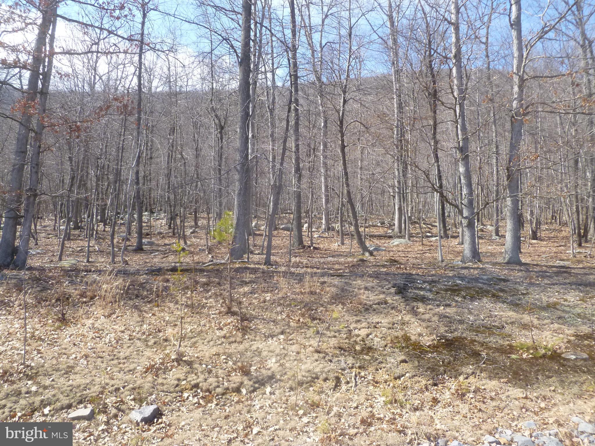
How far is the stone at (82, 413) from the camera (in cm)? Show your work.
Opposite edges: (67, 415), (93, 415)
Real size ≈ 28.7 cm
Size in pixels = 93 - 67 = 26 px
Focal length ≈ 480 px
Depth = focal length · real size / size in pixels = 480 · 28.7 / 26 = 529.8 cm
